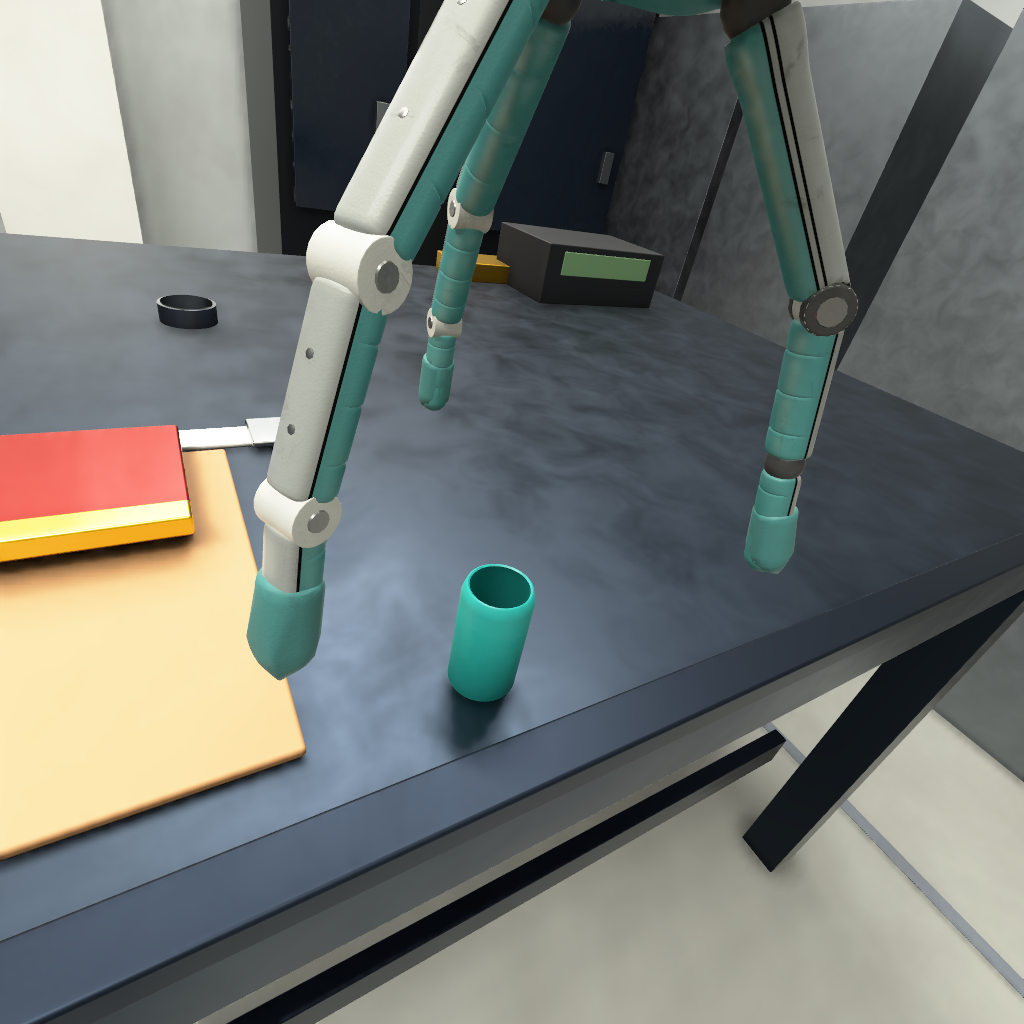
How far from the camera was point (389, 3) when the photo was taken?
4.952 feet

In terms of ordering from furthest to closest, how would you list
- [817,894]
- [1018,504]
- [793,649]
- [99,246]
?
[817,894] > [99,246] > [1018,504] > [793,649]

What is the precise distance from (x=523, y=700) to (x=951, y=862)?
1.368 meters

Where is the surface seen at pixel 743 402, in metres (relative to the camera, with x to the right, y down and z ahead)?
(0.276, -0.131, 0.664)

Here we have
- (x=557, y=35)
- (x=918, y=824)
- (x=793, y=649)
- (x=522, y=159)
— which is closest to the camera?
(x=557, y=35)

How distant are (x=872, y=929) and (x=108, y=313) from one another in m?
1.455

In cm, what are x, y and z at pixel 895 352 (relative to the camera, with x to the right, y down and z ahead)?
(97.1, -40.4, 140.9)

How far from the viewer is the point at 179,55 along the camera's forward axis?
1760 mm

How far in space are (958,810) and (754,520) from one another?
1.496 meters

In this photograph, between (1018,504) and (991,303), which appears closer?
(1018,504)

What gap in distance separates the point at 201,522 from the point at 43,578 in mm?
72

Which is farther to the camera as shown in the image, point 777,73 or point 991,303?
point 991,303

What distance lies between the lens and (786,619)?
33.7 centimetres

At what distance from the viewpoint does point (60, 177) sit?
1577 mm

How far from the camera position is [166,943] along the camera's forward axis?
0.158 meters

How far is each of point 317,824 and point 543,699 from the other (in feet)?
0.350

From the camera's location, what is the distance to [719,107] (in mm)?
1729

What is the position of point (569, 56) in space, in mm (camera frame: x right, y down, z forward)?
(186, -1473, 1800)

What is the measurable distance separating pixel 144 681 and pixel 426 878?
0.136m

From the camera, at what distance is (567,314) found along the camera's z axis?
868 millimetres

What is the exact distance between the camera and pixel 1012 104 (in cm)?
115.7

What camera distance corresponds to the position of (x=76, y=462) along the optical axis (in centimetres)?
31.0

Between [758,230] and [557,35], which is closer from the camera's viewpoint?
[557,35]
